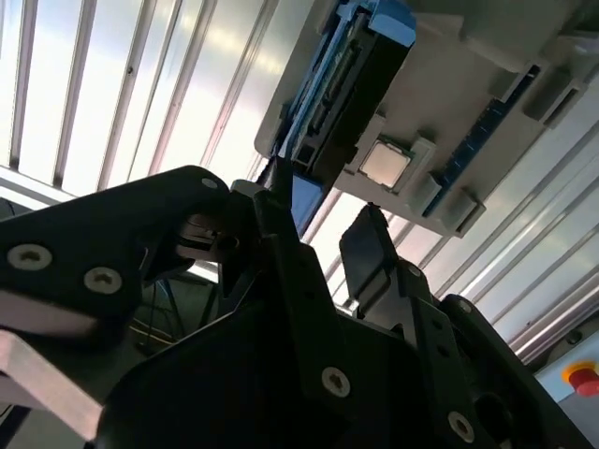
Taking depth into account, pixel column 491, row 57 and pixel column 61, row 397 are 17.9 centimeters apart.
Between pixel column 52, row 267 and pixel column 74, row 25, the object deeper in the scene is pixel column 74, row 25.
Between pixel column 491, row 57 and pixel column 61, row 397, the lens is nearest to pixel column 61, row 397.
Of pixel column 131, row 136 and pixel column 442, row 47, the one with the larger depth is pixel column 131, row 136.
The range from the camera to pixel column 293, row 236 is 9.9 centimeters.
